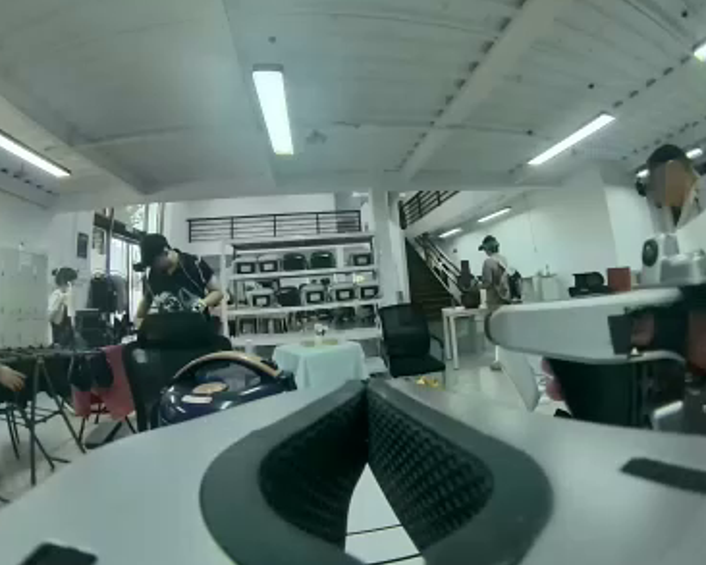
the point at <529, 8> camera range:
1.2m
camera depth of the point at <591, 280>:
2.3m
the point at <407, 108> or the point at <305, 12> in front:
the point at <305, 12>
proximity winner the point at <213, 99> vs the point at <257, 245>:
the point at <213, 99>
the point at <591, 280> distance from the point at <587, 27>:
2.2m
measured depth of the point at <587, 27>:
1.3m
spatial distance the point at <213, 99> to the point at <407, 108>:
1.8m
